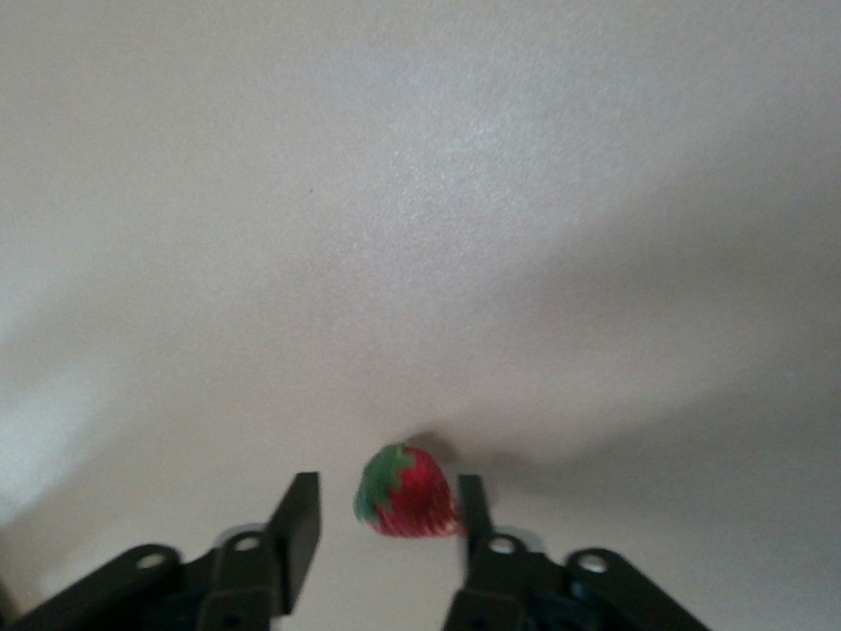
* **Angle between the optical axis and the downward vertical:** 24°
